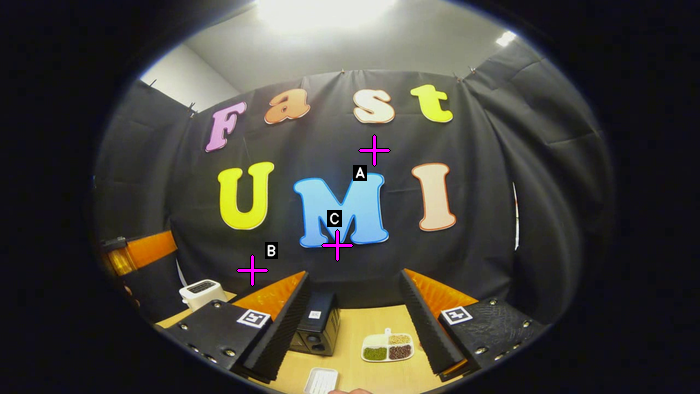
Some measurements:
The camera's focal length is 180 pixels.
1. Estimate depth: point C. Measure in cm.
63.1
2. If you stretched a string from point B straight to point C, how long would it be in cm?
42.1
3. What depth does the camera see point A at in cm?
65.6
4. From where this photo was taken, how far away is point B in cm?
63.3
